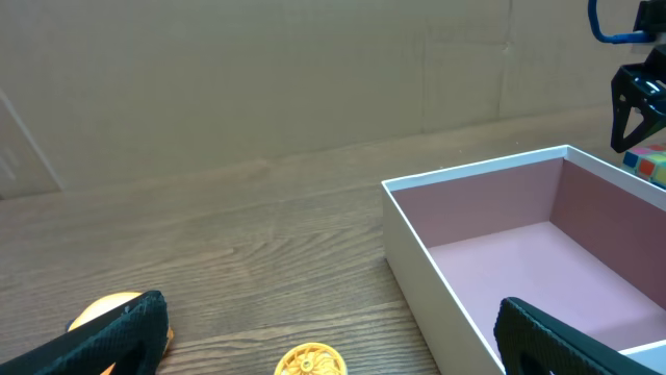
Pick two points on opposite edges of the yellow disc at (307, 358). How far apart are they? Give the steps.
Actual size: about 4.4 cm
Opposite edges: (282, 358), (342, 358)
Apparent size = 342 - 282 = 60 px
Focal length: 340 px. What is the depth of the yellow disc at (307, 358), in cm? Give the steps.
Distance from the camera = focal length * actual size / apparent size = 340 * 4.4 / 60 = 24.9 cm
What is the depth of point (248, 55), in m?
0.522
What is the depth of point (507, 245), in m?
0.344
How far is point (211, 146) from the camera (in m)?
0.588
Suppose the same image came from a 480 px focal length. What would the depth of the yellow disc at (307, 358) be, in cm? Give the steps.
Distance from the camera = focal length * actual size / apparent size = 480 * 4.4 / 60 = 35.2 cm
